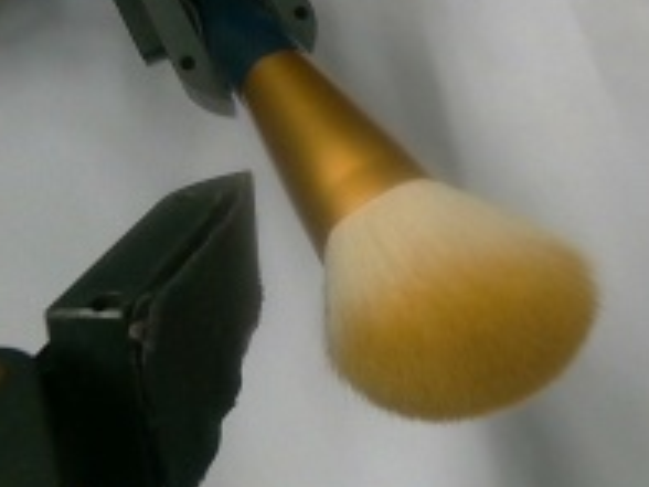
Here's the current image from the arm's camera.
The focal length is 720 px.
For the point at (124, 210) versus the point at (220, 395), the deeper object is the point at (124, 210).
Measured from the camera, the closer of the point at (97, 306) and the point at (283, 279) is the point at (97, 306).
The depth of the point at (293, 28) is 6 in.
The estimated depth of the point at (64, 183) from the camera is 12 in.
